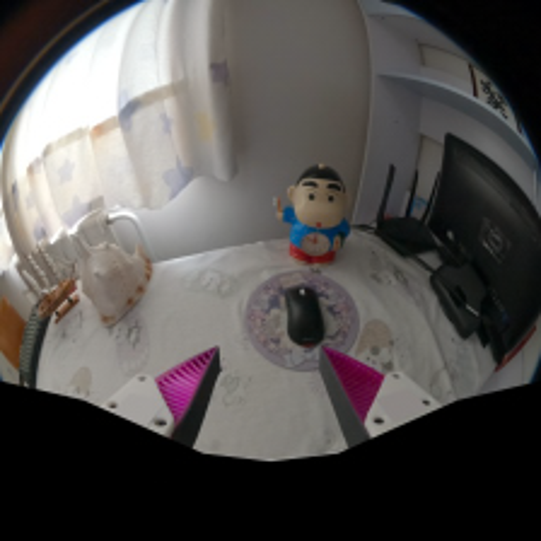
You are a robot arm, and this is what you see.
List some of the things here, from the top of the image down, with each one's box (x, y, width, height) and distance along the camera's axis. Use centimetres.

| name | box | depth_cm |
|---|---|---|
| cartoon boy figurine | [278, 164, 72, 99] | 40.5 |
| round purple mouse pad | [244, 270, 116, 102] | 39.7 |
| black computer mouse | [285, 285, 39, 63] | 36.0 |

